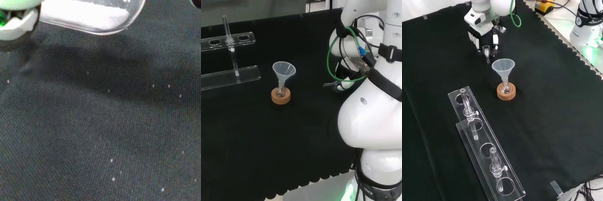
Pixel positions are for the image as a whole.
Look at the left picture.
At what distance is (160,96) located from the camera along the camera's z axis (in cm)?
11.3

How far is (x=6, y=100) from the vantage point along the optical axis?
11.1cm

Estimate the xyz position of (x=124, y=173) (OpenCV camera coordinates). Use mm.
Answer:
(8, 25, 87)

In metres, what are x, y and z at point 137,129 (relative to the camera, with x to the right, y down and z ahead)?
(0.014, 0.011, 0.100)

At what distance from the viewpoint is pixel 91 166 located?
0.089m

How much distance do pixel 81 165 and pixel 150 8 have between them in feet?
0.408

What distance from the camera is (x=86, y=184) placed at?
0.084 m

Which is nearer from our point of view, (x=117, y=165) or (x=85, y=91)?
(x=117, y=165)

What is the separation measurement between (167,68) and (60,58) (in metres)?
0.055

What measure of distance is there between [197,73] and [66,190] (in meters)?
0.083

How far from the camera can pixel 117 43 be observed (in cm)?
14.3

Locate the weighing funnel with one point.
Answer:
(92, 16)

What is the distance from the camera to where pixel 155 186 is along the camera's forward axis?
84mm

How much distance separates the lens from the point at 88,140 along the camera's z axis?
97 millimetres

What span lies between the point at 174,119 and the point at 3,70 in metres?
0.083

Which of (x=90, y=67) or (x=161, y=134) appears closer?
(x=161, y=134)

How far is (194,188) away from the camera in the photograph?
0.084 metres
